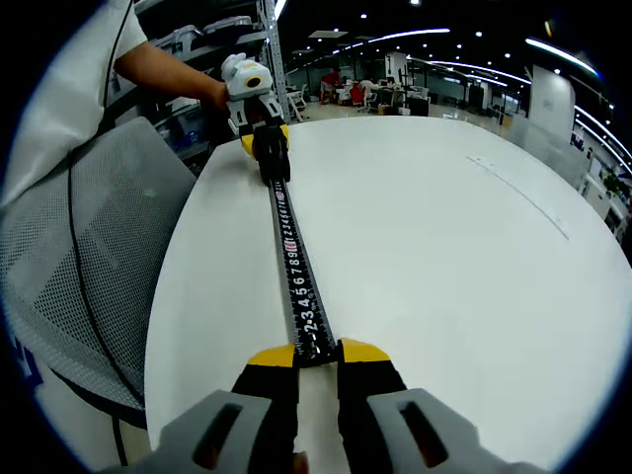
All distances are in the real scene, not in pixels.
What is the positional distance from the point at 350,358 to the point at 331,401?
4.5 centimetres

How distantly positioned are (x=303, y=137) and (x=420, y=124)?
1.347 feet

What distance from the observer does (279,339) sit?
0.445 ft

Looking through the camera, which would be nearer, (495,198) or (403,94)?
(495,198)

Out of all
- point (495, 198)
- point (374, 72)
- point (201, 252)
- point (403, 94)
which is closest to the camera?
point (201, 252)

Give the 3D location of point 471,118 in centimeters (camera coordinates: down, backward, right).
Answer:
(-318.6, -352.2, 386.8)

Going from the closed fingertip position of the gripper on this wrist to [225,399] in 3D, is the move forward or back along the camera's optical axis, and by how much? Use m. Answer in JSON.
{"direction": "back", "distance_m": 0.075}

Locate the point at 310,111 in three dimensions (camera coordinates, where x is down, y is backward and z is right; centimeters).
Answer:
(-350.6, -475.0, -23.8)

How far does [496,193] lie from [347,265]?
29.5 centimetres

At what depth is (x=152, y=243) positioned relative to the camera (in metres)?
0.228

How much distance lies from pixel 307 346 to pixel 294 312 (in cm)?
2.8

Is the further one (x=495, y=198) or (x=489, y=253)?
(x=495, y=198)

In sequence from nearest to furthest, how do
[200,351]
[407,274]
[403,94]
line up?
[200,351] → [407,274] → [403,94]

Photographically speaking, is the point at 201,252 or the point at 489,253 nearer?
the point at 489,253

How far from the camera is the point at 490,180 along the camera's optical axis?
0.276 metres

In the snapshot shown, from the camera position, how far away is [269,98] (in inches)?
11.91

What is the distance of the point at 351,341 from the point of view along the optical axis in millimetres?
104

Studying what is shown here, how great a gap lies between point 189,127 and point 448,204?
145.9cm

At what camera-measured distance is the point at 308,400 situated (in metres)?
0.103

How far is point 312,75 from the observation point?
4.708 metres

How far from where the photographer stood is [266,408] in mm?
50

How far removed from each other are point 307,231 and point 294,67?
6736mm

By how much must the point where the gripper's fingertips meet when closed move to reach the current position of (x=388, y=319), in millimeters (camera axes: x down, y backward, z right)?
(-6, -13, 46)

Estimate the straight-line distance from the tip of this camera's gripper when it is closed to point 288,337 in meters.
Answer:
0.029

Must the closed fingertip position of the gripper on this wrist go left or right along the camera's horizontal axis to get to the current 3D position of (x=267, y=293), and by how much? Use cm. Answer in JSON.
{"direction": "left", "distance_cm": 4.7}

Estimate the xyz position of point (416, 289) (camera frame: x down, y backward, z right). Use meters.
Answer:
(0.038, -0.153, 0.078)

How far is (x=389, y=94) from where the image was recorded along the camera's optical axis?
3812 mm
